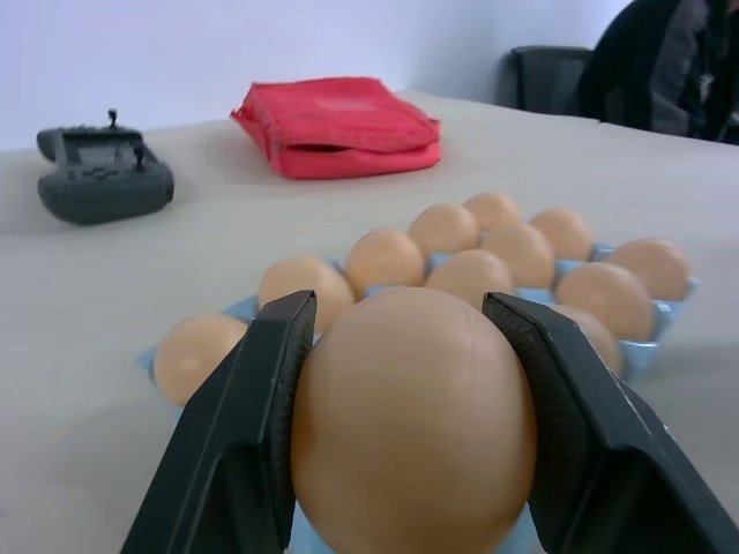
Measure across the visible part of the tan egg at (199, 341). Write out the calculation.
True size ≈ 3.6 cm
Edges: (159, 388), (222, 315)
Size in pixels = √((222 - 159)² + (388 - 315)²) = 96 px
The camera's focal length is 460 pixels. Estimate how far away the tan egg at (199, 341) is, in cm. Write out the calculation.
Distance from the camera = focal length · true size / size in pixels = 460 · 3.6 / 96 = 17.2 cm
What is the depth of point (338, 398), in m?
0.070
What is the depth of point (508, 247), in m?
0.228
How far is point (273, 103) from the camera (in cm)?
52.7
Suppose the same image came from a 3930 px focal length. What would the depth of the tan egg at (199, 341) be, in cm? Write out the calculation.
Distance from the camera = focal length · true size / size in pixels = 3930 · 3.6 / 96 = 147.4 cm
